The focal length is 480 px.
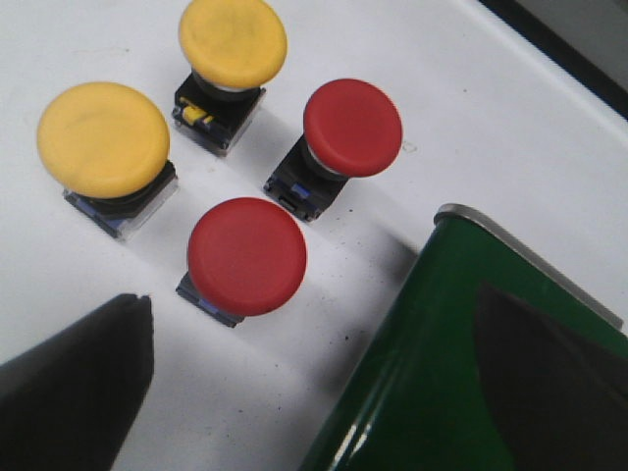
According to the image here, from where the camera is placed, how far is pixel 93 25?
0.761 ft

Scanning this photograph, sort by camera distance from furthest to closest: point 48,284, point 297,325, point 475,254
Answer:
point 297,325, point 48,284, point 475,254

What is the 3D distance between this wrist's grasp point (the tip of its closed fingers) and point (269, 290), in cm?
4.0

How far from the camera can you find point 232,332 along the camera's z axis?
218 mm

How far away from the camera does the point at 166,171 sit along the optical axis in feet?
0.637

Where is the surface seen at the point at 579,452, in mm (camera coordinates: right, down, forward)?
(42, 38, 78)

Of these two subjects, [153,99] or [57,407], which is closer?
[57,407]

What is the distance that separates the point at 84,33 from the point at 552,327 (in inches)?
9.12

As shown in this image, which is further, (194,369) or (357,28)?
(357,28)

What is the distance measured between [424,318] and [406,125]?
5.12 inches

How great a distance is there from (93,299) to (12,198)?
5.5cm

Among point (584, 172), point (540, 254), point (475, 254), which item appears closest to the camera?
point (475, 254)

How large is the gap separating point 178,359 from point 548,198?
0.722 ft

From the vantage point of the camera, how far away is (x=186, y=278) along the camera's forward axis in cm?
19.1

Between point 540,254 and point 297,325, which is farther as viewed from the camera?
point 540,254

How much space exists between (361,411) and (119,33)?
0.661 ft

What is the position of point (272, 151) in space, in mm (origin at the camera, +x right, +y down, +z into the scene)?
(-22, -32, 244)

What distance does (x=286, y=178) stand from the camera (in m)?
0.212

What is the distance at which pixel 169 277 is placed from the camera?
21.6cm

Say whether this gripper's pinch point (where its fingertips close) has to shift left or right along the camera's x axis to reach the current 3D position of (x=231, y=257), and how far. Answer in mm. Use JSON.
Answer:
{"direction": "left", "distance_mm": 26}

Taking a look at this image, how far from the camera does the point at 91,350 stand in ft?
0.283

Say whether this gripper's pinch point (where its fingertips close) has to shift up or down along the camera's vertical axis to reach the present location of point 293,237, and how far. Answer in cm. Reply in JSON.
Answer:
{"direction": "up", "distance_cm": 2.6}

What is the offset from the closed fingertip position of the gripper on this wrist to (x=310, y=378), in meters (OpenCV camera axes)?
(-0.002, 0.041, 0.105)

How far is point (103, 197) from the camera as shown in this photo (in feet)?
0.495

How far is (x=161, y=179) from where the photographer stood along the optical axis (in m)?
0.192

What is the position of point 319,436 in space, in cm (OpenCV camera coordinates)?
(0.2, 7.3, 16.1)

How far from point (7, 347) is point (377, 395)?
5.73 inches
